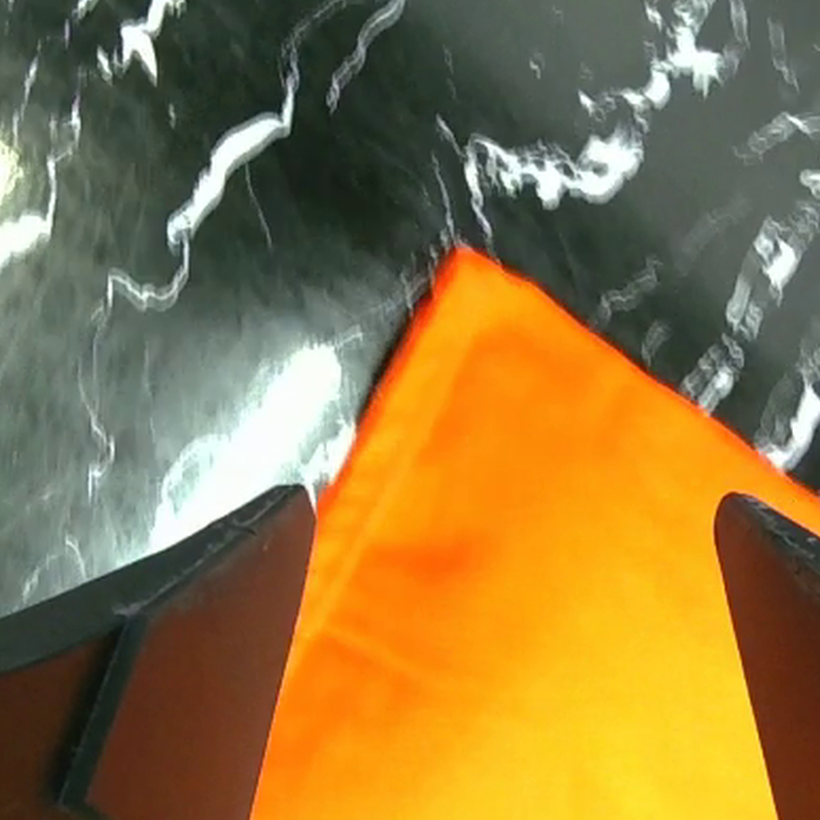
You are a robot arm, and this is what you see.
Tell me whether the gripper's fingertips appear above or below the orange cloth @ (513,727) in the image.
above

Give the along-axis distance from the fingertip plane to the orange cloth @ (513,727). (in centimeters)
about 3.3 centimeters

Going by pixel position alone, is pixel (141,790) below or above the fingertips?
below

